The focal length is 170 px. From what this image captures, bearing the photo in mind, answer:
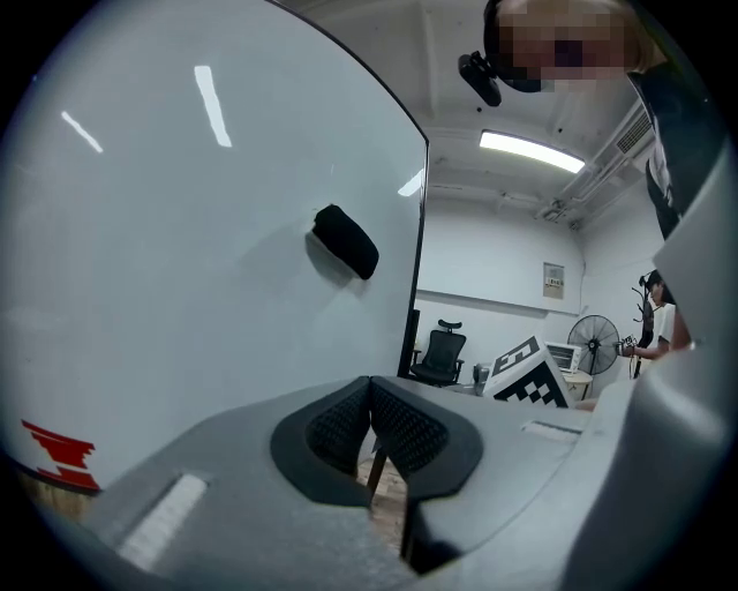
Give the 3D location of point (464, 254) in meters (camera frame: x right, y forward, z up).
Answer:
(1.570, 2.613, 0.634)

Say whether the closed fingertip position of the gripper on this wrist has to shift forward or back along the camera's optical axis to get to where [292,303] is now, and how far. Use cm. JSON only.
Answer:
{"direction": "forward", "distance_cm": 10.4}

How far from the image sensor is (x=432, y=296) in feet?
8.989

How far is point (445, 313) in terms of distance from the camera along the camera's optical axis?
2658 mm

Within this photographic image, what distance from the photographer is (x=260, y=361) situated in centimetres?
18.5

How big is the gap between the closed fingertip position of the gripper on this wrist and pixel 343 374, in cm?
20.5

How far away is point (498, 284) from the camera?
2.429 meters

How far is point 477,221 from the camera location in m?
2.570

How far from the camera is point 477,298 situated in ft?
8.247

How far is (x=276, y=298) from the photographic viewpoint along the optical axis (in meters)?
0.198

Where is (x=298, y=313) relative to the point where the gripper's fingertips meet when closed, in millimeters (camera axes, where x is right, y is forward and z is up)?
(-101, 111, 26)

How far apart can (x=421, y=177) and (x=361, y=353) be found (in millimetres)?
511

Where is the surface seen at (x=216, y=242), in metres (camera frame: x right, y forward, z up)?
(-0.157, 0.143, 0.052)

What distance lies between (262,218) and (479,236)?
321.5 centimetres

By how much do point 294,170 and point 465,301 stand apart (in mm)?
2925

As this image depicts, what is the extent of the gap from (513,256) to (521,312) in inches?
36.46

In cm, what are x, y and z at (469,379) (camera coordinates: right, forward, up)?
(166.8, 245.7, -141.8)

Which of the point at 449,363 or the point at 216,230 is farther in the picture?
the point at 449,363

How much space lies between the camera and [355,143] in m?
0.265

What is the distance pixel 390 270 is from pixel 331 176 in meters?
0.212

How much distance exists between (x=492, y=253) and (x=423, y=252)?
117.1 centimetres

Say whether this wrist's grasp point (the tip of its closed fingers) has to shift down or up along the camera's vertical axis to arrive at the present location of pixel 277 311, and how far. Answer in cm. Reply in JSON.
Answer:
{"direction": "up", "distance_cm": 3.1}

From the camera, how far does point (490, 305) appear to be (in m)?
2.465

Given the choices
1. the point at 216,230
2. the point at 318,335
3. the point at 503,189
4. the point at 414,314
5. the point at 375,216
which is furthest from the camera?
the point at 503,189

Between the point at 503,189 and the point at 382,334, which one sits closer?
the point at 382,334

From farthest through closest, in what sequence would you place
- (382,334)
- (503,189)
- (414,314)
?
(503,189), (414,314), (382,334)
